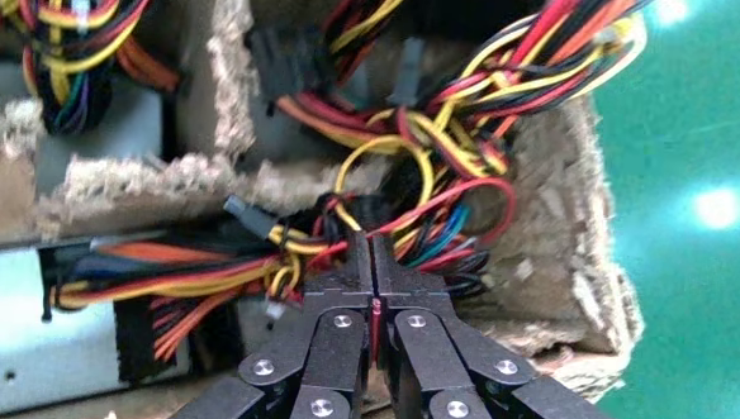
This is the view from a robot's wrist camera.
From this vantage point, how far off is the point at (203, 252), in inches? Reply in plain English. In camera coordinates, the point at (203, 252) has a depth of 6.9 inches.
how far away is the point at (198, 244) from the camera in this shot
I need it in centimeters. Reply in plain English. From the lens, the point at (198, 244) is about 17.5 centimeters away.
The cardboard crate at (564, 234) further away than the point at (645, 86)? no
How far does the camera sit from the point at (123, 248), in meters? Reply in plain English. From the viewpoint of this photo, the point at (123, 248) is 0.169 meters away.
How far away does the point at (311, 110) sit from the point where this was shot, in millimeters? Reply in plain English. The z-distance from the camera to the point at (311, 110) is 178 millimeters.
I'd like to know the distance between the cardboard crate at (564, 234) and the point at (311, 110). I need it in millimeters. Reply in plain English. Measured in 3D, the distance from the cardboard crate at (564, 234) to the point at (311, 110) is 90 millimeters.
